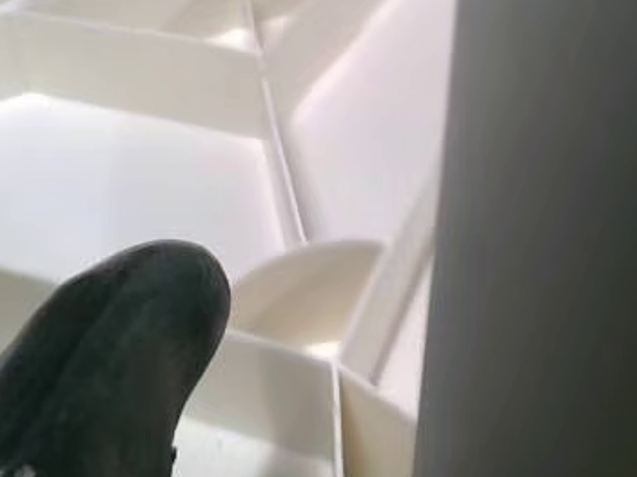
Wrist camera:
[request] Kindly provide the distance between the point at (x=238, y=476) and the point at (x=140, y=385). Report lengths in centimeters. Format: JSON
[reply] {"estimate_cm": 7.0}
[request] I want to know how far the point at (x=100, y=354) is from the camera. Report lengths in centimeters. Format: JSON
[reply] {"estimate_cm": 7.0}
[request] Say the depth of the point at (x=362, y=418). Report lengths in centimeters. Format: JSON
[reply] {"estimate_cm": 12.6}
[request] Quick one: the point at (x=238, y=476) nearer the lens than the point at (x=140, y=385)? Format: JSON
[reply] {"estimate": false}
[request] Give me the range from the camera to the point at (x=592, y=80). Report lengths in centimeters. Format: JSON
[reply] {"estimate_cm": 5.0}
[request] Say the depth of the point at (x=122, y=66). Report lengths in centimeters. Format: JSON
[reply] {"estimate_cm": 24.8}
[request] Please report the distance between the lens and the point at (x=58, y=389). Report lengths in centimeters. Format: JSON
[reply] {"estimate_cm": 6.6}
